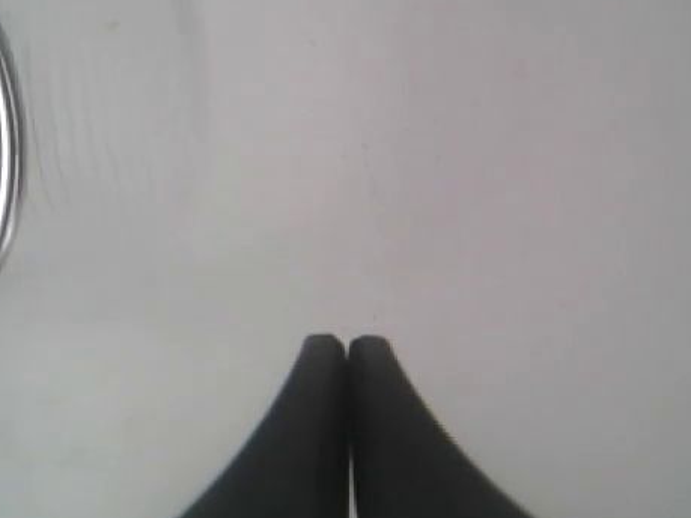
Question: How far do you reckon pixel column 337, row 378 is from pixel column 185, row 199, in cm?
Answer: 19.7 centimeters

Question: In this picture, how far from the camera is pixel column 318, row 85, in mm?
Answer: 269 millimeters.

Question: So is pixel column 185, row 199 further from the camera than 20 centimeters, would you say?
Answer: yes

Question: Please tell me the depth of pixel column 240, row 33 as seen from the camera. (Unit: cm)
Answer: The camera is 26.5 centimeters from pixel column 240, row 33.

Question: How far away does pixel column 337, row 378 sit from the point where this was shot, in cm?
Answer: The depth is 10.1 centimeters.

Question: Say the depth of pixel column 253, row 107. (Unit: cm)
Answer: Estimated at 27.3 centimeters.

